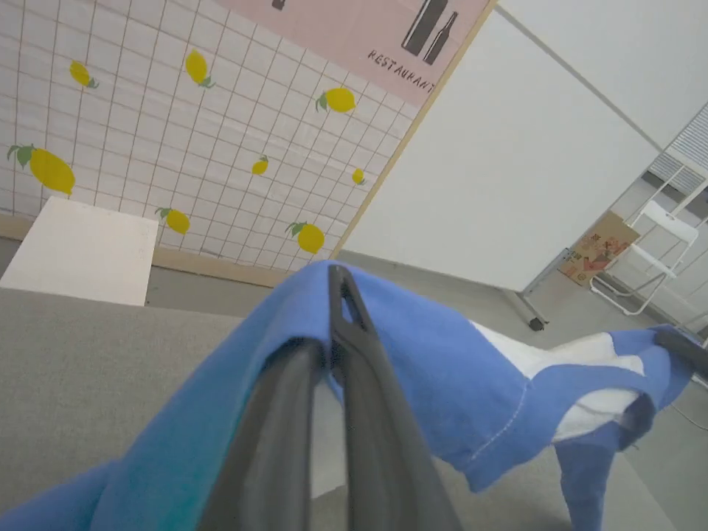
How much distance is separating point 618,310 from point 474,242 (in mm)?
1912

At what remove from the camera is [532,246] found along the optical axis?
5.344 ft

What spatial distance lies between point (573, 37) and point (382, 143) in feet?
2.122

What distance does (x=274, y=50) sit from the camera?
2.124ft

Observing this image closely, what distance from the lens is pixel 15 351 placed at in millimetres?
275

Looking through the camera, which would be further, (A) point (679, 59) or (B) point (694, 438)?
(B) point (694, 438)

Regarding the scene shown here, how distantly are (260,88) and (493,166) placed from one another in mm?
854

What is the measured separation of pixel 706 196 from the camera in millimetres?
2600

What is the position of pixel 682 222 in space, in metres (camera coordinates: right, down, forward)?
(2.236, -0.296, 2.643)

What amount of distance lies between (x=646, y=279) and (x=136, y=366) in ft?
11.760

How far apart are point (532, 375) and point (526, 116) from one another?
1179mm

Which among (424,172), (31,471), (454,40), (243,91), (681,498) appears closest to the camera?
(31,471)

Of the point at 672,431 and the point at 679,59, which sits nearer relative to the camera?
the point at 679,59

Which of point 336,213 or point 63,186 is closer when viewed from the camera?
point 63,186

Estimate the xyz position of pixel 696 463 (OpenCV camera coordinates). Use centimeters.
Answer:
(154.7, 89.7, 174.6)

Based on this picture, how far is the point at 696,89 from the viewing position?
1.292 meters

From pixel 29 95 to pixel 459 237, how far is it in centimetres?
133.5

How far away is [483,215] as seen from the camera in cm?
140.1

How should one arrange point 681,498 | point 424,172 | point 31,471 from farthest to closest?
point 681,498 → point 424,172 → point 31,471

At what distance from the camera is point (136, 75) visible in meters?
0.594

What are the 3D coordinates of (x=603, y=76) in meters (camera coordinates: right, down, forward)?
(0.748, -0.570, 1.132)

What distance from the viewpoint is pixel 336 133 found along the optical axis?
0.801 meters

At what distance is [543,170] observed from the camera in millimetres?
1335
